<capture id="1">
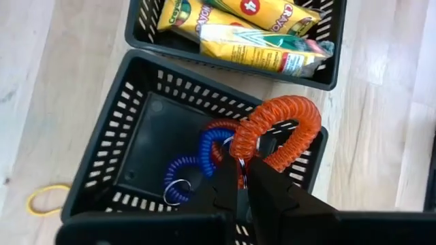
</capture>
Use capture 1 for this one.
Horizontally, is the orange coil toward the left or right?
Right.
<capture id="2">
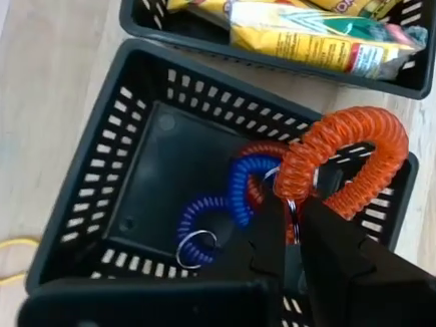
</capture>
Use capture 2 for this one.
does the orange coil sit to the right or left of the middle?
Right.
